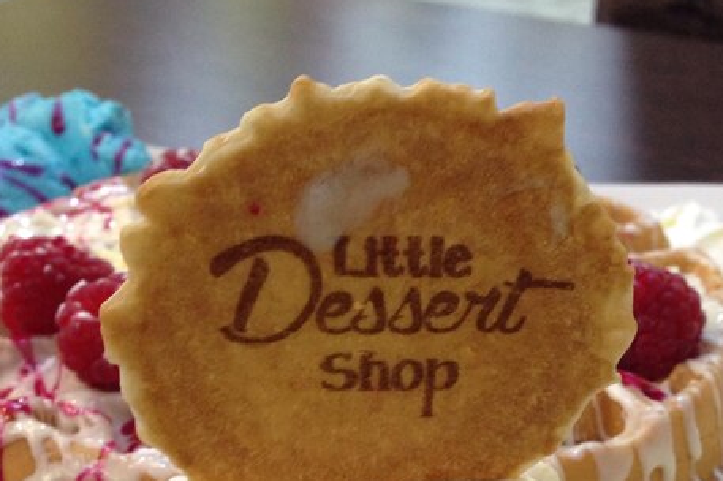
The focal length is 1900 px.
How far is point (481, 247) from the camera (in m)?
0.247
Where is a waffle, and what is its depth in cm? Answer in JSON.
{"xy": [673, 437], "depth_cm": 32.1}
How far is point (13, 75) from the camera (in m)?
0.594
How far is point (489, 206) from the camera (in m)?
0.245
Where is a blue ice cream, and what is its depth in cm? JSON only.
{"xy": [81, 132], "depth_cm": 43.9}
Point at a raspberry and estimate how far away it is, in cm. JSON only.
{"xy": [662, 321], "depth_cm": 33.3}
